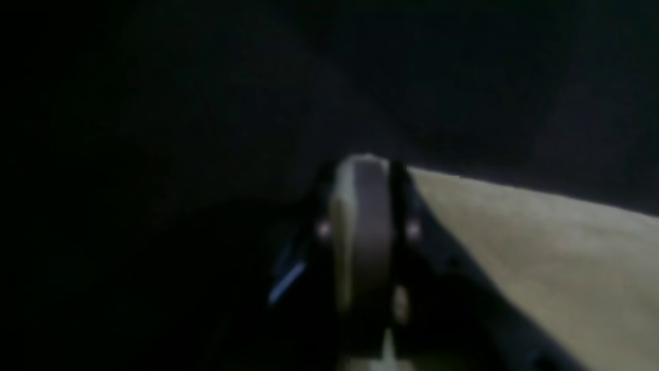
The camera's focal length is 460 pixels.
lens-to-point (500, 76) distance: 20.2 cm
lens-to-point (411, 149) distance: 19.0 cm
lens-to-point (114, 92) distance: 17.7 cm
